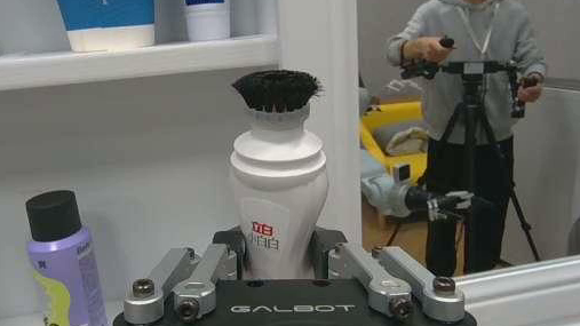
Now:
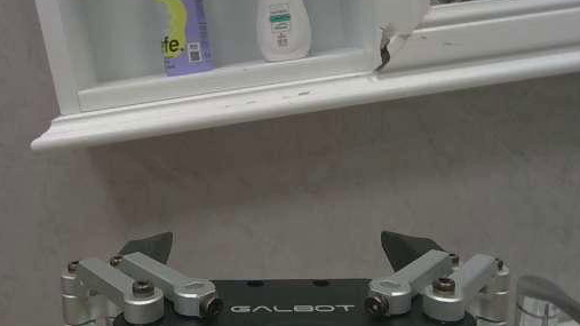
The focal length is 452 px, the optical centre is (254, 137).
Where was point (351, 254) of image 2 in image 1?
out of view
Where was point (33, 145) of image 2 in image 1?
out of view
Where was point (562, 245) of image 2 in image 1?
out of view
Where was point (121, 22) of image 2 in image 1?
[3, 260]
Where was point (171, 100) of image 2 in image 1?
out of view
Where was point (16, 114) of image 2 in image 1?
out of view
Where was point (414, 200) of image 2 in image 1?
out of view
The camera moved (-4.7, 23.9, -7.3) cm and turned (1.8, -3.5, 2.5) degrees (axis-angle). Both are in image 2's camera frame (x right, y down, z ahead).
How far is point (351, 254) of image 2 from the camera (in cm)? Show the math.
Match in image 1: out of view, so can't triangulate
Depth by eye: about 53.9 cm
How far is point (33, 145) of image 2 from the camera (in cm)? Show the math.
Match in image 1: out of view, so can't triangulate
Depth by eye: about 34.9 cm
